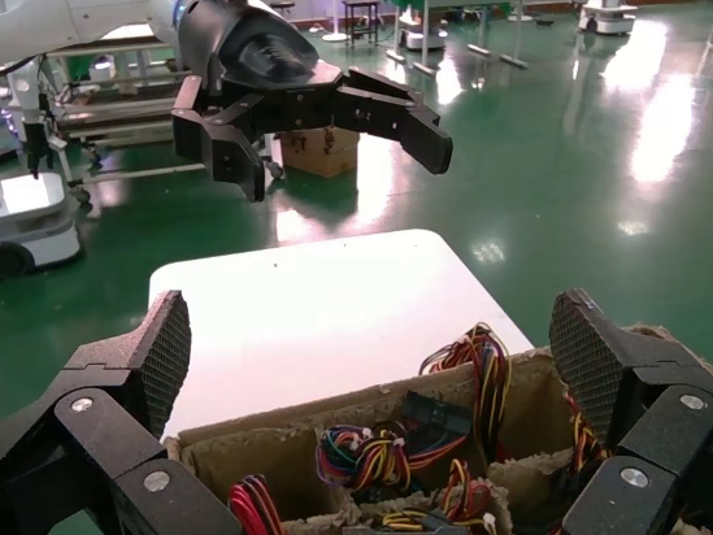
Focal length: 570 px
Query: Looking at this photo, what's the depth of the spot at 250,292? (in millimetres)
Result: Roughly 940 millimetres.
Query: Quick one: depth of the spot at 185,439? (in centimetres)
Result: 36.5 centimetres from the camera.
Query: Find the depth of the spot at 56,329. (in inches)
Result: Roughly 73.3 inches.
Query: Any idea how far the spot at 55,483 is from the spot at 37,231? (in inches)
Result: roughly 92.1 inches
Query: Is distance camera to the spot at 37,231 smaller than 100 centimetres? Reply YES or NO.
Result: NO.
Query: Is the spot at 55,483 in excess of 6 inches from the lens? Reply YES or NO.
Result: NO.
